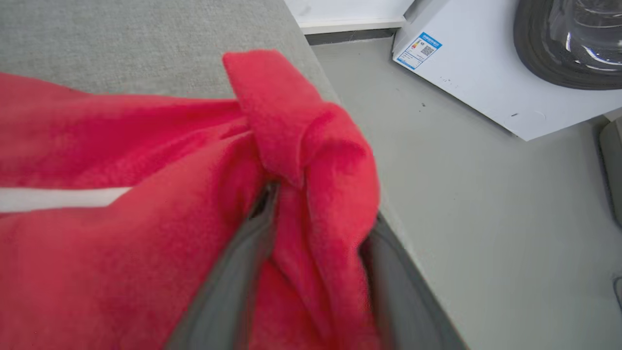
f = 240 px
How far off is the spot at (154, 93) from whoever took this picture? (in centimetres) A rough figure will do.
13 cm
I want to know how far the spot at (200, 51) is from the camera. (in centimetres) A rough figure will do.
15 cm
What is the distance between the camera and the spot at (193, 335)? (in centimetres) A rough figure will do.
5 cm
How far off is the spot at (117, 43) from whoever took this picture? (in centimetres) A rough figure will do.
13 cm
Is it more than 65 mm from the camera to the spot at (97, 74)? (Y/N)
Y
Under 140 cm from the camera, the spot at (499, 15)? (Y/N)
Y
